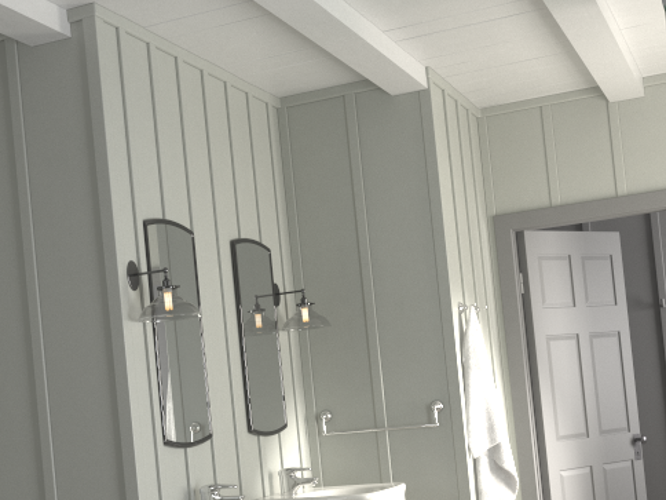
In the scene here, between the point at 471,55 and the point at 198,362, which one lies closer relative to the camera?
the point at 198,362

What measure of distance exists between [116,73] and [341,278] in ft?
5.89

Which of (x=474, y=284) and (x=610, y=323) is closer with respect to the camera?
(x=474, y=284)

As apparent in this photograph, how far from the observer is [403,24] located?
5.12 m

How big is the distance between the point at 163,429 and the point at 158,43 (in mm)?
1532

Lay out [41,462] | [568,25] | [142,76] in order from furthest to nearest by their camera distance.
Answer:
1. [568,25]
2. [142,76]
3. [41,462]

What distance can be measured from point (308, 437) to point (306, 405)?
0.50 ft

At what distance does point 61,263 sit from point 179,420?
74cm

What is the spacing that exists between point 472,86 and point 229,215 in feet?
5.34

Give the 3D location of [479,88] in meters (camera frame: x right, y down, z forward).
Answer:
(0.73, -0.80, 6.35)

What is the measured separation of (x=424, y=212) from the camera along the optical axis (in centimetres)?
578

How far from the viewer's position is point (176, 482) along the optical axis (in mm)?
4484

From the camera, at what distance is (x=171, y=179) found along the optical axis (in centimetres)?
481

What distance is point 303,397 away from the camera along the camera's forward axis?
5.86 metres

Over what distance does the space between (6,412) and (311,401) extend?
6.04ft

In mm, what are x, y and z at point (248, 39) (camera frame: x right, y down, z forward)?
(-348, -851, 5054)

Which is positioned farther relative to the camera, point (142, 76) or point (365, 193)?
point (365, 193)

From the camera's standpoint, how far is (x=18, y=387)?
14.4 ft

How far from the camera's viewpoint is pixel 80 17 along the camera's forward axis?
4.41 m

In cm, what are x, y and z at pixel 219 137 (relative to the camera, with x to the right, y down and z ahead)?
(-49, -49, 533)

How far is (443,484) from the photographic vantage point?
18.5ft

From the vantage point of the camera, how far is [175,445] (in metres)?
4.47

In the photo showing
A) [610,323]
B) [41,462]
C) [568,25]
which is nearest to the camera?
[41,462]
